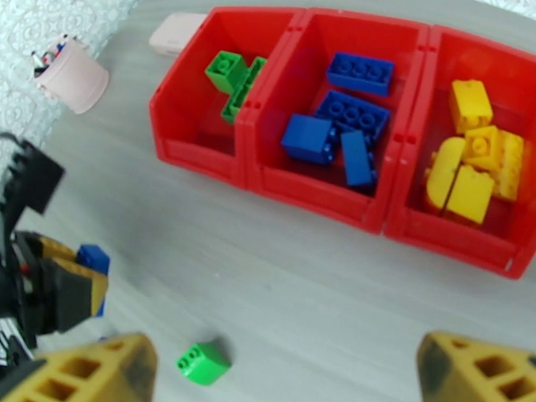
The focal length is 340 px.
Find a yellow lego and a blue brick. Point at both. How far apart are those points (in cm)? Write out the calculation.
Yellow lego: at (469, 104), depth ≈ 25.5 cm
Blue brick: at (358, 159), depth ≈ 26.8 cm
Offset in the image plane ≈ 11.3 cm
Depth offset = 26.8 - 25.5 = 1.3 cm
Total distance = √(offset in the image plane² + depth offset²) = √(11.3² + 1.3²) = 11.4 cm
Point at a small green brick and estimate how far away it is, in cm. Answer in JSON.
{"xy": [202, 363], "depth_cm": 24.9}
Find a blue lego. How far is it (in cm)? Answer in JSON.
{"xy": [354, 72], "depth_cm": 32.1}
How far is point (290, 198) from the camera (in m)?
0.27
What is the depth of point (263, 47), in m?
0.37
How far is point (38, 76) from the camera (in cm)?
38.6
